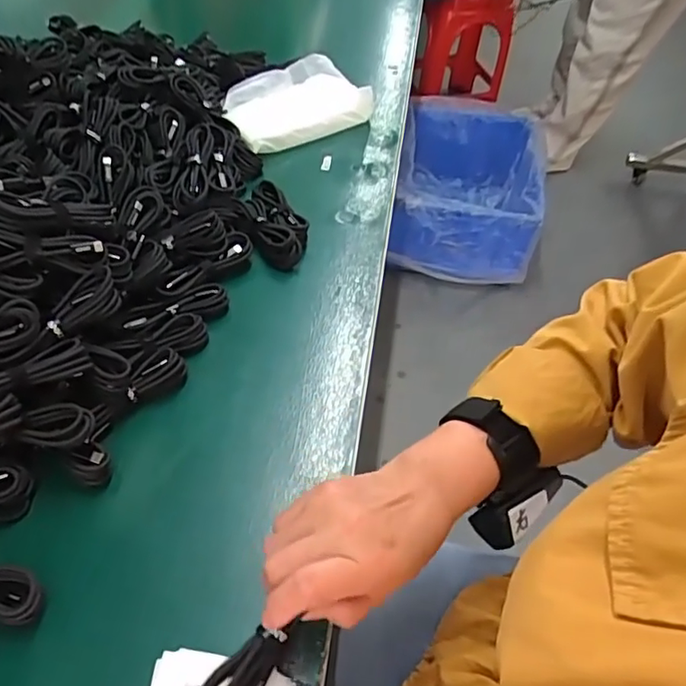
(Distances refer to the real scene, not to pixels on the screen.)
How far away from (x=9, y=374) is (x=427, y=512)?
0.30 meters

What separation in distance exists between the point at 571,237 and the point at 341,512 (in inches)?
69.13

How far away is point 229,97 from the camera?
73.1 centimetres

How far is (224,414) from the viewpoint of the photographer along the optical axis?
0.46m

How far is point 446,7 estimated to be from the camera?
6.169ft

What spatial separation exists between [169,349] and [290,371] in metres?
0.11

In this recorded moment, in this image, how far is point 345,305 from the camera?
54.5 centimetres

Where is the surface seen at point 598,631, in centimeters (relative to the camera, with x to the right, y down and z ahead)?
(9.9, 11.3, 22.0)

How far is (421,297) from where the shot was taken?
1701mm

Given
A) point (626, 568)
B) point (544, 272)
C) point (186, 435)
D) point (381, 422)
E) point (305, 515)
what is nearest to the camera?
point (626, 568)

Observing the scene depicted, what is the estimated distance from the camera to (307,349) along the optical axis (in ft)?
1.67

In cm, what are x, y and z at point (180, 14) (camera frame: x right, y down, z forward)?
(-41.0, -80.9, 143.6)

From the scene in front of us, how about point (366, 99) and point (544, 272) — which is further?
point (544, 272)

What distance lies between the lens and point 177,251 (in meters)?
0.54

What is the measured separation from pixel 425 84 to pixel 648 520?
103.73 inches

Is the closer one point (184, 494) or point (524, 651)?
point (524, 651)

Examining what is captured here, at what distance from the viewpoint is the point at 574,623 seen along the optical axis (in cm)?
23.0

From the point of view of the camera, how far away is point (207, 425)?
44.5 centimetres

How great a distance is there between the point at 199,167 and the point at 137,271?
0.14 meters

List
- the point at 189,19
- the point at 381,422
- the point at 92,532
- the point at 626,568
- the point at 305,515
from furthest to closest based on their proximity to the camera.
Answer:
the point at 189,19
the point at 381,422
the point at 92,532
the point at 305,515
the point at 626,568

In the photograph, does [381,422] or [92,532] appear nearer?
[92,532]

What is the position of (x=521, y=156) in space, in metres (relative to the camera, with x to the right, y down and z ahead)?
(0.516, -0.542, 1.781)

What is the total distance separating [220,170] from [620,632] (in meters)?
0.54
